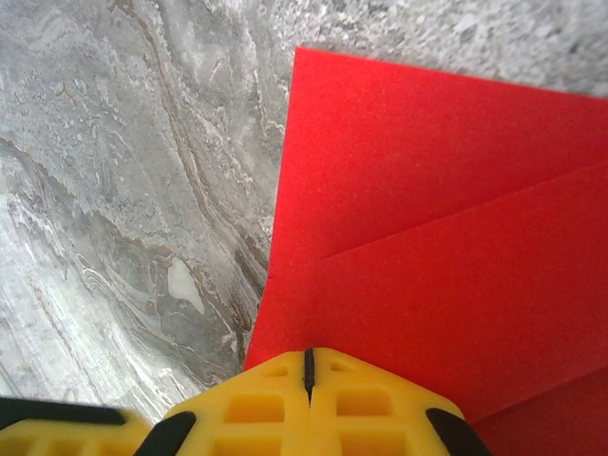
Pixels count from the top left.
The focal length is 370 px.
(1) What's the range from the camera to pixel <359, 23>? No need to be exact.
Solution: Approx. 7 cm
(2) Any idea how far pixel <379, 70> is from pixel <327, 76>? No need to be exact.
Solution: Approx. 1 cm
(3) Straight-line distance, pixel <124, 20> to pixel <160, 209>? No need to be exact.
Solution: Approx. 6 cm
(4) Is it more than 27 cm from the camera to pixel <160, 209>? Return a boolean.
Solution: False
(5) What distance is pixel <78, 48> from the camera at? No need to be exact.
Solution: Approx. 14 cm
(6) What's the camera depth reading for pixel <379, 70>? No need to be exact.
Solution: Approx. 6 cm
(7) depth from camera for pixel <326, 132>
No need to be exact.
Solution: Approx. 7 cm
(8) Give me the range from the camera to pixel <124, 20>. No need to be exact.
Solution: Approx. 11 cm
